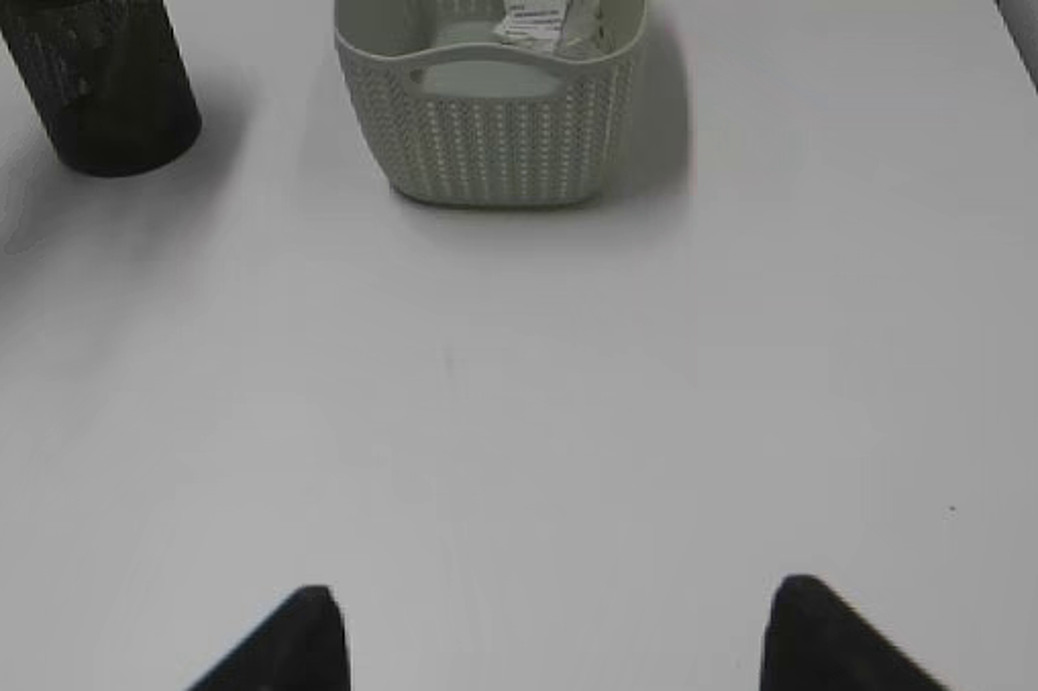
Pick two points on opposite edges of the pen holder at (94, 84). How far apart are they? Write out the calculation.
Actual span ≈ 7.5 cm
Edge pixels: (32, 98), (179, 49)
Span in pixels = √((179 - 32)² + (98 - 49)²) = 155 px
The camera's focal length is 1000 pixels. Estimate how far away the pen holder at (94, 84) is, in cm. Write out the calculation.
Distance from the camera = focal length · actual span / span in pixels = 1000 · 7.5 / 155 = 48.4 cm
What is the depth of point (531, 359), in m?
0.447
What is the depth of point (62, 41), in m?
0.475
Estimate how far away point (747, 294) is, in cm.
47.1
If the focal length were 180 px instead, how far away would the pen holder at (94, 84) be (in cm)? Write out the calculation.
Distance from the camera = focal length · actual span / span in pixels = 180 · 7.5 / 155 = 8.7 cm
